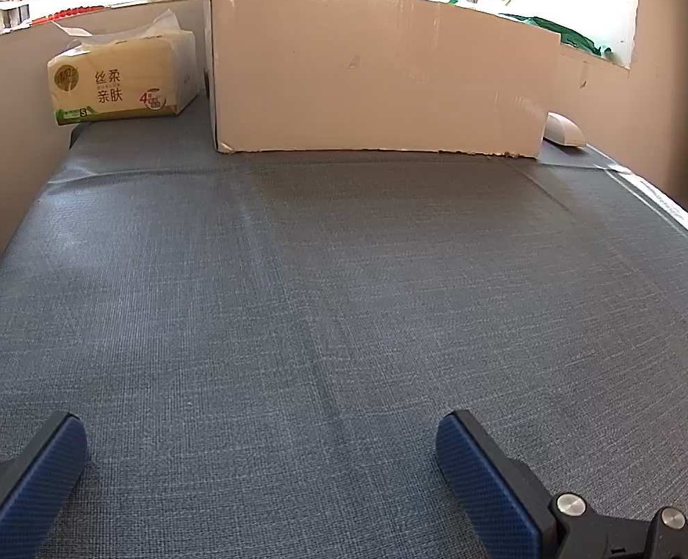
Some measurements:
> the depth at the spot at pixel <235, 313>?
0.155 m
> the camera and the spot at pixel <333, 546> more than 0.05 m apart? Yes or no?
yes
> For this image, determine the depth of the spot at pixel <302, 117>.
0.282 m
> Which of the spot at pixel <255, 193> or the spot at pixel <355, 430> is the shorter distance from the camera?
the spot at pixel <355, 430>
> Which one's nearer, the spot at pixel <377, 137> or the spot at pixel <449, 524>?
the spot at pixel <449, 524>
